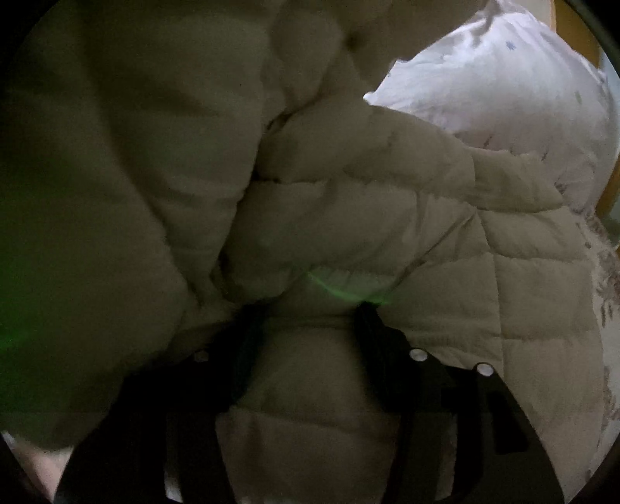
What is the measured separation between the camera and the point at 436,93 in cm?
21.7

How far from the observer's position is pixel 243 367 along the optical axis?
80 mm

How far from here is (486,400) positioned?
0.050m

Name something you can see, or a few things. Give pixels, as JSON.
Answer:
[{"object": "jacket", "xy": [445, 248]}]

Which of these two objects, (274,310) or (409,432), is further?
(274,310)

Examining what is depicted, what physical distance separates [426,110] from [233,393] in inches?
13.20

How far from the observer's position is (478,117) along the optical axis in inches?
8.27

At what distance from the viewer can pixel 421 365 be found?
0.071m

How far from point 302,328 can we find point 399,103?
0.959 ft

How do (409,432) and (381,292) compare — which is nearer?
(409,432)

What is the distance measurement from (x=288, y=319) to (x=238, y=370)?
38 mm

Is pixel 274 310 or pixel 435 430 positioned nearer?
pixel 435 430

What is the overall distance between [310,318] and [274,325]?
17 mm

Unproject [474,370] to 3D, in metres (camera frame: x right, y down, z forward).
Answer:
(0.061, 0.043, 0.064)

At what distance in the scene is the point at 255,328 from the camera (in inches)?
3.88

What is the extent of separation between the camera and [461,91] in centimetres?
20.0

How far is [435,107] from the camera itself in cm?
22.9

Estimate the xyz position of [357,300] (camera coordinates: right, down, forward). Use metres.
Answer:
(0.023, 0.023, 0.111)
